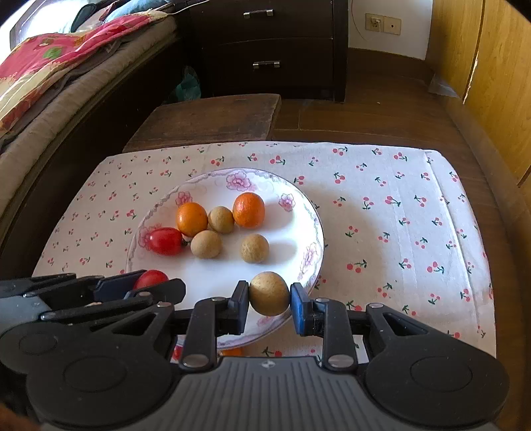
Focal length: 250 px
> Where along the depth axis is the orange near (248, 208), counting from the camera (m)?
About 0.227m.
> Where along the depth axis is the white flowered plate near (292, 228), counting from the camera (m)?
About 0.232m.
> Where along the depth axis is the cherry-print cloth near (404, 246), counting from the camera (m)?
About 0.216m.
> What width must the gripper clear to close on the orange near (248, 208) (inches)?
I'd put it at 1.2in.
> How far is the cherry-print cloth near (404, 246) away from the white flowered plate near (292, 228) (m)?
Somewhere around 0.114m.
